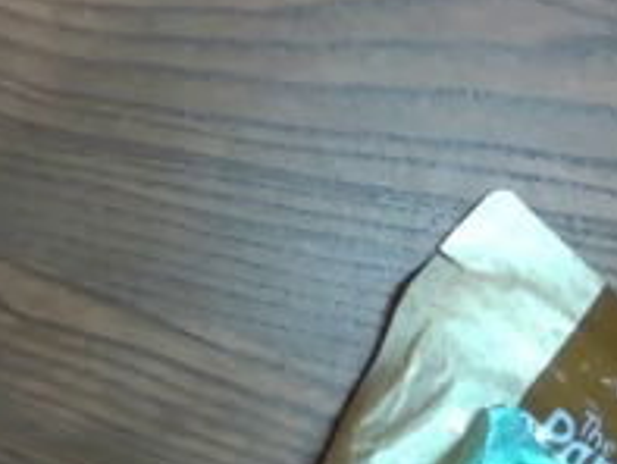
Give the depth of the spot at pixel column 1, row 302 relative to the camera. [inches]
about 11.4 inches
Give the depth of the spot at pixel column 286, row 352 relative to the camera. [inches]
about 11.8 inches
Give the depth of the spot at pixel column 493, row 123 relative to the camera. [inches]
about 12.2 inches
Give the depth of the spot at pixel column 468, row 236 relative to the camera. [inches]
about 12.0 inches
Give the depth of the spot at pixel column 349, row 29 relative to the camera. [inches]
about 12.1 inches
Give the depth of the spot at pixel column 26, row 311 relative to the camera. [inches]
about 11.4 inches
